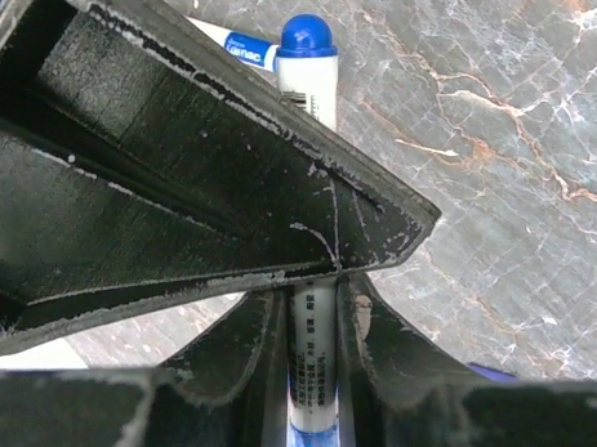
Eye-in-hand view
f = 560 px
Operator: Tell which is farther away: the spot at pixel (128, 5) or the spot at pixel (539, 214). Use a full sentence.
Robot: Between the spot at pixel (539, 214) and the spot at pixel (128, 5), the one that lies farther from the camera is the spot at pixel (539, 214).
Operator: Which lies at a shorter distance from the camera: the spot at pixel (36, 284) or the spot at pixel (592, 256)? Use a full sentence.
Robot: Between the spot at pixel (36, 284) and the spot at pixel (592, 256), the one closer to the camera is the spot at pixel (36, 284).
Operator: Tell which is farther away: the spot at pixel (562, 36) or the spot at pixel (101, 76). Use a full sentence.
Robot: In this photo, of the spot at pixel (562, 36) and the spot at pixel (101, 76), the more distant one is the spot at pixel (562, 36).
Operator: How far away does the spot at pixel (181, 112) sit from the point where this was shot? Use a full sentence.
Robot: Judging by eye, the spot at pixel (181, 112) is 9.3 cm from the camera.
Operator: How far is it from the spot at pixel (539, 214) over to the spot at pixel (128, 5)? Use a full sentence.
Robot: In the real scene, the spot at pixel (539, 214) and the spot at pixel (128, 5) are separated by 24.7 cm, point to point.
